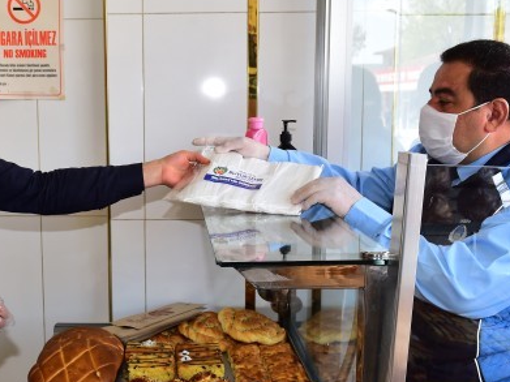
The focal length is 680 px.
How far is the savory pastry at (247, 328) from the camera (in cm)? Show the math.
Opposite edges: (218, 320), (286, 334)
Physical size ≈ 22.2 cm
Apparent size = √((286 − 218)² + (334 − 320)²) = 69 px
Depth = focal length × physical size / apparent size = 680 × 22.2 / 69 = 218.8 cm
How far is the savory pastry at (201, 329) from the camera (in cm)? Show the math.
Opposite edges: (177, 329), (222, 329)
Physical size ≈ 14.8 cm
Apparent size = 222 − 177 = 45 px
Depth = focal length × physical size / apparent size = 680 × 14.8 / 45 = 223.6 cm
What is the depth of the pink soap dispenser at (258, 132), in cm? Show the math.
Opposite edges: (258, 116), (258, 142)
Physical size ≈ 8.2 cm
Apparent size = 142 − 116 = 26 px
Depth = focal length × physical size / apparent size = 680 × 8.2 / 26 = 214.5 cm
